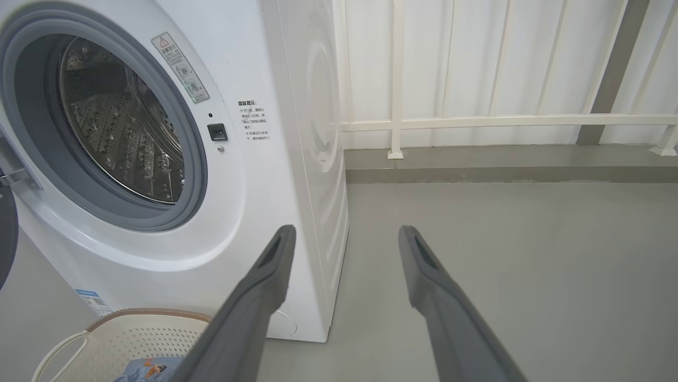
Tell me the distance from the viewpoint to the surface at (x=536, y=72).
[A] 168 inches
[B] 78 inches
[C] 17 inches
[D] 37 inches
D
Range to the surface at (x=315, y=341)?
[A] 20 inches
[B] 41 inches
A
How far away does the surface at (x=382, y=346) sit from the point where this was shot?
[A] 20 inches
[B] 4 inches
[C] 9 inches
A
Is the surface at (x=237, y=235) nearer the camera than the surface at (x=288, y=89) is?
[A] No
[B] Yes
A
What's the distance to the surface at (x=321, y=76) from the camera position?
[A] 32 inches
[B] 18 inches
B
